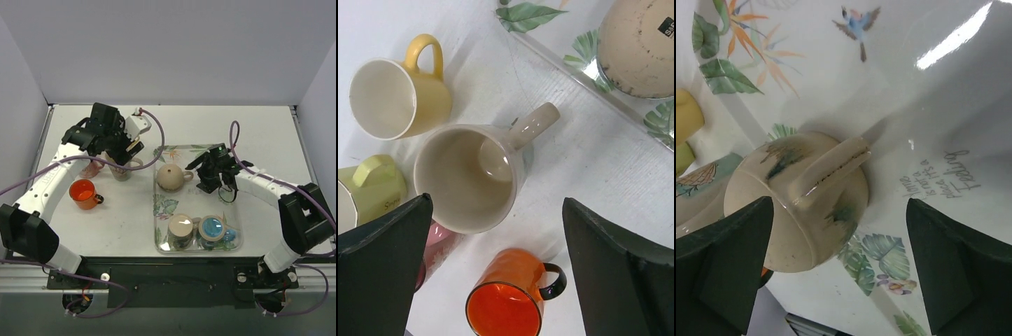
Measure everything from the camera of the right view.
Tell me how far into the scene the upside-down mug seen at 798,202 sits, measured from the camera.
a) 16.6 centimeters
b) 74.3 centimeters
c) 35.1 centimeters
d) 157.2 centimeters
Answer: a
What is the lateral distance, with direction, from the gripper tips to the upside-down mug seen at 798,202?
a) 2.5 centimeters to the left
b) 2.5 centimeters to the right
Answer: a
